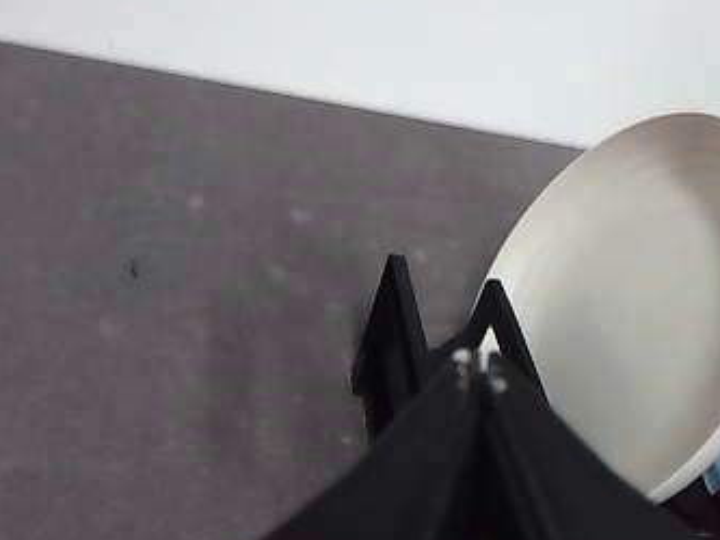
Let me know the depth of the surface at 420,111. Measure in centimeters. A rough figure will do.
83 cm
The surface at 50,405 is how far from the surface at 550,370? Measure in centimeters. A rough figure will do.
23 cm
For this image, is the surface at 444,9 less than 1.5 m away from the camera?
yes
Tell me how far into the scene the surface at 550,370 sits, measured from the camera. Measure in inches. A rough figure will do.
19 in
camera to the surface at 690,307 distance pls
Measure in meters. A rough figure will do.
0.43 m
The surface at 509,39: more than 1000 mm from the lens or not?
no
